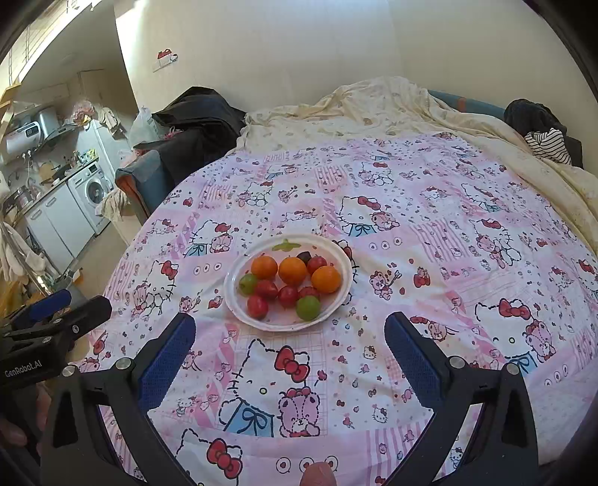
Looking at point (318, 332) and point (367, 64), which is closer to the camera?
point (318, 332)

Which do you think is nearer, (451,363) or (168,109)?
(451,363)

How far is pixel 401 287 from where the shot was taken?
30.6 centimetres

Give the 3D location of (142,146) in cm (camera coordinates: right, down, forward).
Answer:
(-60.3, -41.9, 73.6)

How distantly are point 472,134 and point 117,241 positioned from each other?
108.49 inches

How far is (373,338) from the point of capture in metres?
0.246

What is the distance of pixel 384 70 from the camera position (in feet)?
3.945

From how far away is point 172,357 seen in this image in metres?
0.085

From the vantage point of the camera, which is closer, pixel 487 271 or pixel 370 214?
pixel 487 271

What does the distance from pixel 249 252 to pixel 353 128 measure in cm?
94.5

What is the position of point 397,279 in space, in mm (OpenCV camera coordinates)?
(160, 45, 313)

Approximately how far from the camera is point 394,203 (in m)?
0.442

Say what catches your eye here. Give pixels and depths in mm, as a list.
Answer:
- bed [429,209]: 401 mm
- white plate [347,276]: 330 mm

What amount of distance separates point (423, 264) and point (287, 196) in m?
0.365

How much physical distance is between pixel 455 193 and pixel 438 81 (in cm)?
114.0

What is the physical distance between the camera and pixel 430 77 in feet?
3.115

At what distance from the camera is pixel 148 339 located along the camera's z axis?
0.293 metres

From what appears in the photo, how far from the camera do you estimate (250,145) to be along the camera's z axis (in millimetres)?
1013
